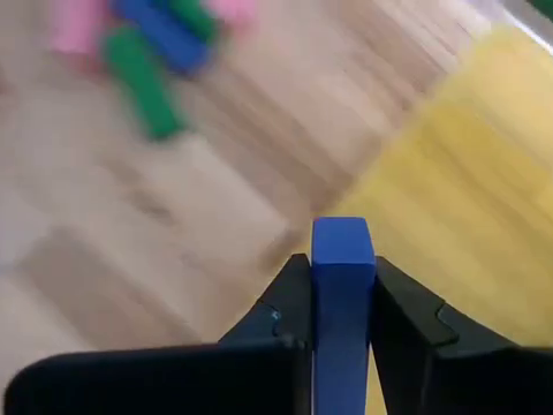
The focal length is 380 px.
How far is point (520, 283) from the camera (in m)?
0.256
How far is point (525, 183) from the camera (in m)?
0.271
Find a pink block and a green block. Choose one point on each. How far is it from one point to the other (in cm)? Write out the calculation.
Pink block: pixel (70, 16), depth ~ 22.4 cm
Green block: pixel (129, 58), depth ~ 23.0 cm
Offset in the image plane ~ 4.0 cm
Depth offset = 23.0 - 22.4 = 0.6 cm
Distance = sqrt(offset in the image plane**2 + depth offset**2) = sqrt(4.0**2 + 0.6**2) = 4.0 cm
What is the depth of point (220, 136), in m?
0.245
